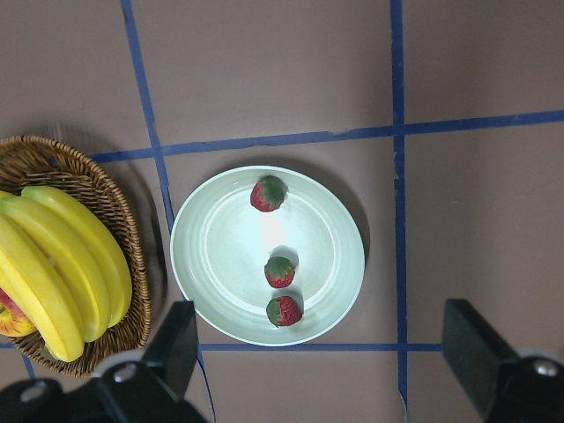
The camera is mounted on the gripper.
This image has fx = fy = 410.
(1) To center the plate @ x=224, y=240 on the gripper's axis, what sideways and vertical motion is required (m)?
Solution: 0.086 m left, 0.049 m down
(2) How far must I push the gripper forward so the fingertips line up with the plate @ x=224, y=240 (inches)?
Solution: around 10.6 in
